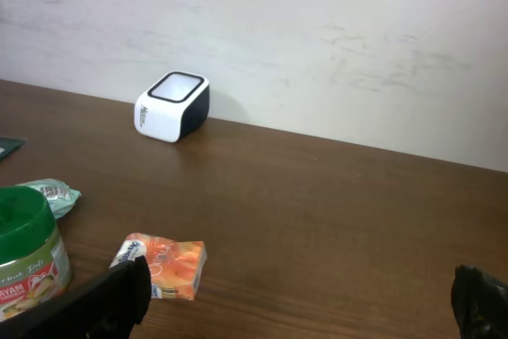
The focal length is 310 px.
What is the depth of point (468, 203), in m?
0.484
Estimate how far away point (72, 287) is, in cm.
26.6
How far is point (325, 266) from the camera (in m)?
0.329
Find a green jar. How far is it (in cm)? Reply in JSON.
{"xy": [31, 258], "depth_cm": 21.5}
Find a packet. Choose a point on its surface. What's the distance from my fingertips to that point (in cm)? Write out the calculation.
Where the fingertips would meet: pixel (292, 280), depth: about 9.5 cm
Packet: pixel (176, 258), depth: about 27.6 cm
Forward = object depth - fingertip depth = 27.6 - 9.5 = 18.1 cm
Right of the fingertips: about -10.6 cm
Down from the fingertips: about 4.7 cm
Distance = sqrt(forward^2 + right^2 + down^2) = sqrt(18.1^2 + (-10.6)^2 + 4.7^2) = 21.5 cm
